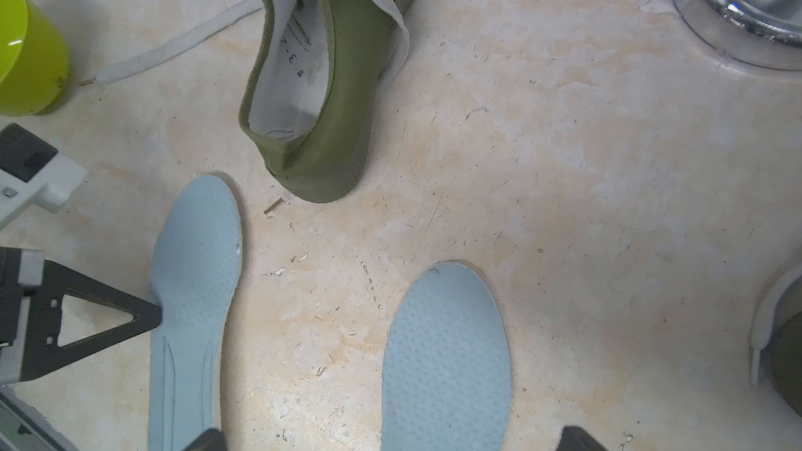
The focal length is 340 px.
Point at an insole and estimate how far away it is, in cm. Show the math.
Location: (447, 356)
Edges: (382, 390), (509, 402)
Span in pixels = sqrt((509 - 382)**2 + (402 - 390)**2) = 128 px
True span ~ 8.0 cm
Distance from the camera = focal length * true span / span in pixels = 340 * 8.0 / 128 = 21.2 cm
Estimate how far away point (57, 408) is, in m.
0.277
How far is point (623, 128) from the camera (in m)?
0.224
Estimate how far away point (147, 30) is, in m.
0.321
